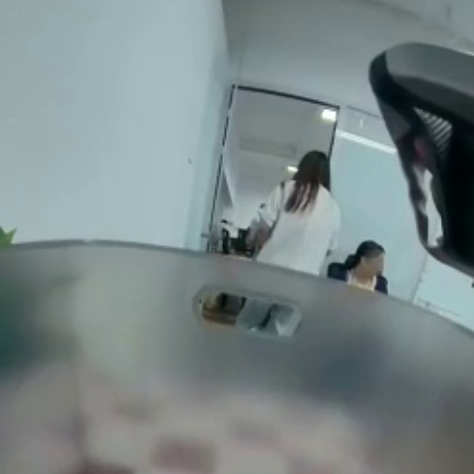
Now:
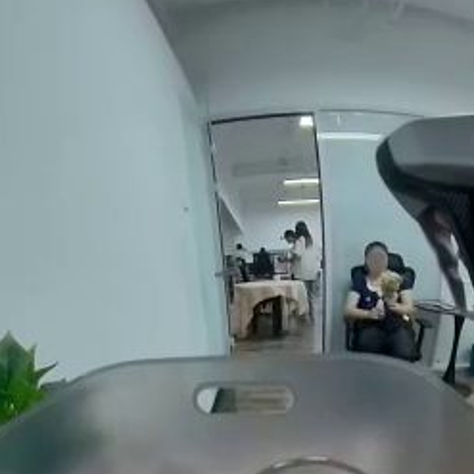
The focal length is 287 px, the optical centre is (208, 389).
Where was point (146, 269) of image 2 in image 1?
[137, 206]
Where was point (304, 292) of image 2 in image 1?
hidden
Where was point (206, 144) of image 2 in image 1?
[225, 106]
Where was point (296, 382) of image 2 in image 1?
[306, 303]
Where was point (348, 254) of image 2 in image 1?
[333, 252]
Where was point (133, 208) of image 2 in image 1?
[140, 139]
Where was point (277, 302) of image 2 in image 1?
hidden
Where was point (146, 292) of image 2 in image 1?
[131, 229]
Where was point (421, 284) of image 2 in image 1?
[393, 299]
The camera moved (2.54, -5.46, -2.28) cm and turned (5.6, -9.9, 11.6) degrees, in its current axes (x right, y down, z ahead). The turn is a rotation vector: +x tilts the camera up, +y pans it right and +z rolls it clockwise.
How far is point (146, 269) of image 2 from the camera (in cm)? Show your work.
In image 1: (137, 206)
Lens distortion: too large to triangulate
Depth ≈ 95.5 cm
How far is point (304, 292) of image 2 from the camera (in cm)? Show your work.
In image 1: hidden, so can't triangulate
Depth ≈ 355.2 cm
